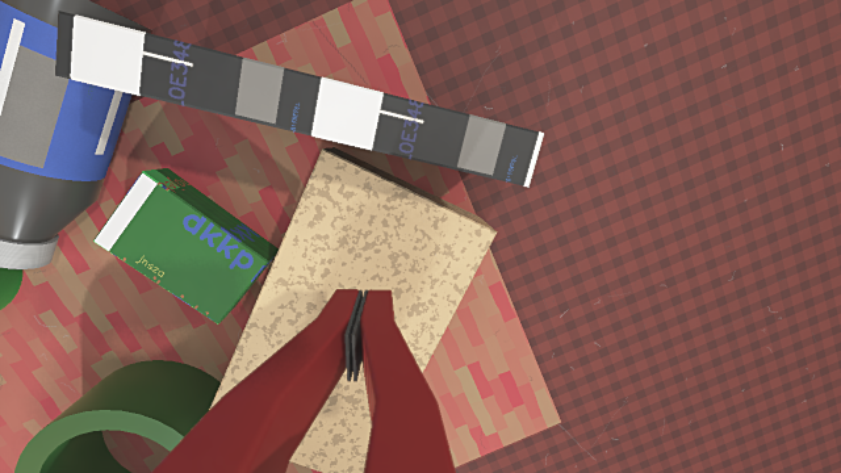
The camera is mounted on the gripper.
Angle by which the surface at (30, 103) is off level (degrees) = 17 deg
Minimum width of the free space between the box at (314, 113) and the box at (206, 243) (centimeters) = 3.8 cm
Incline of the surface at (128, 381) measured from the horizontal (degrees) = 90 deg
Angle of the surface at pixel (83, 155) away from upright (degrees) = 23 deg
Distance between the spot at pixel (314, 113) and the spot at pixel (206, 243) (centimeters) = 11.6 cm
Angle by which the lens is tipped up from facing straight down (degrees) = 13 deg
